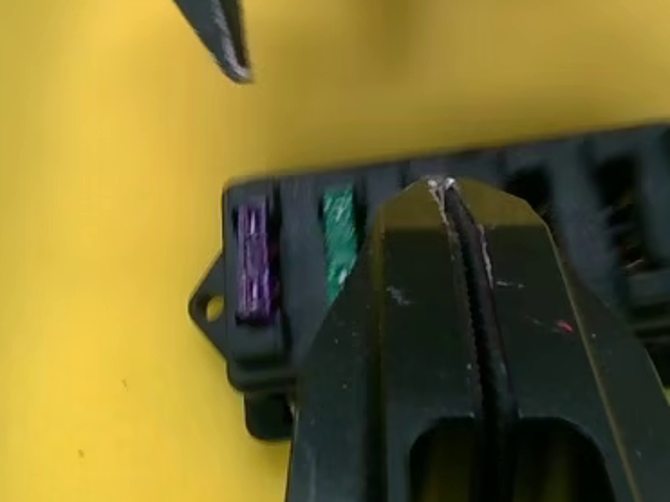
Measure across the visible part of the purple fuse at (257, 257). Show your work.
Real size ≈ 2.1 cm
Edge pixels: (257, 199), (257, 324)
Size in pixels = 324 − 199 = 125 px
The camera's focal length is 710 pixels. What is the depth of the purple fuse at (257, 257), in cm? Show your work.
Distance = focal length × real size / size in pixels = 710 × 2.1 / 125 = 11.9 cm
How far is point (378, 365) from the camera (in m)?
0.063
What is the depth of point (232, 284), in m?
0.119
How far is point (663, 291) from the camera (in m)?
0.111
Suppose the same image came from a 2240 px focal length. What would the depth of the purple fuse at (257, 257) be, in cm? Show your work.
Distance = focal length × real size / size in pixels = 2240 × 2.1 / 125 = 37.6 cm
